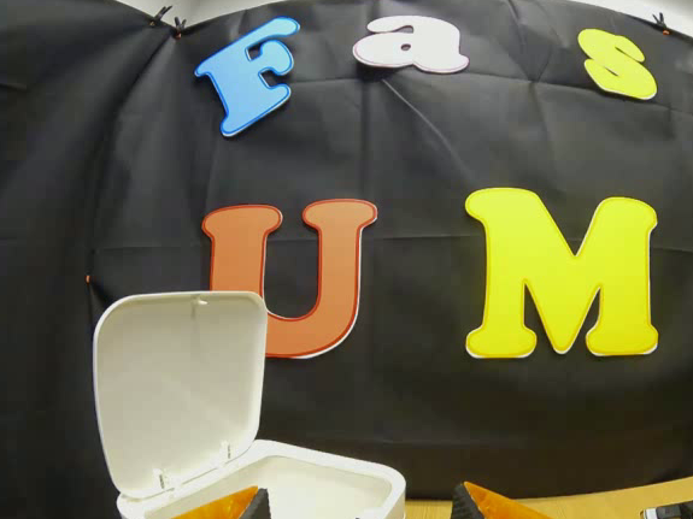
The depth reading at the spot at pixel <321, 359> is 24 in.
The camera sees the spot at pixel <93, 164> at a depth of 28 in.
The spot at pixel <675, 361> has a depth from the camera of 19 in.
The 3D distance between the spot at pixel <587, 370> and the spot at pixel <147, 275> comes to 32 in.
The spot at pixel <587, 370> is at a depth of 20 in.
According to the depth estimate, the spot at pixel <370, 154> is 27 in from the camera.
